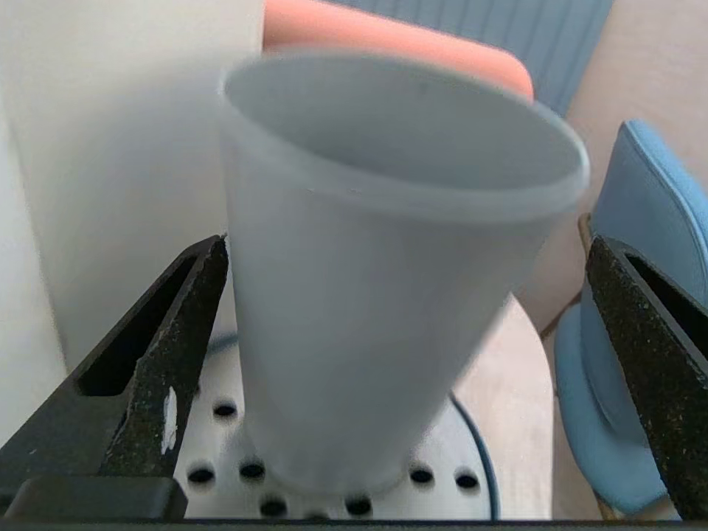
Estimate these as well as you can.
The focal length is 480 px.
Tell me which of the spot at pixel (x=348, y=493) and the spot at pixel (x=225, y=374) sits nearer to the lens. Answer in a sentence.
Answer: Pretty sure it's the spot at pixel (x=348, y=493).
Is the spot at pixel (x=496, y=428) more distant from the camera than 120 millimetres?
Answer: yes
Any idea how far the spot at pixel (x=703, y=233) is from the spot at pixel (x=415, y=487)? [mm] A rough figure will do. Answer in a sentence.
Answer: It's about 496 millimetres.
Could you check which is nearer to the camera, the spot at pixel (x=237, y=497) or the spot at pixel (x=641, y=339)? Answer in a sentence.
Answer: The spot at pixel (x=641, y=339) is nearer.
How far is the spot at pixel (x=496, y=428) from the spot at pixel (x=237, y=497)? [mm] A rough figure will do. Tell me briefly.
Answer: Just about 150 millimetres.
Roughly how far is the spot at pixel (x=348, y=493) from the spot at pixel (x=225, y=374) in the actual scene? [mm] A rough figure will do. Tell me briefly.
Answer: About 64 millimetres, straight-line.
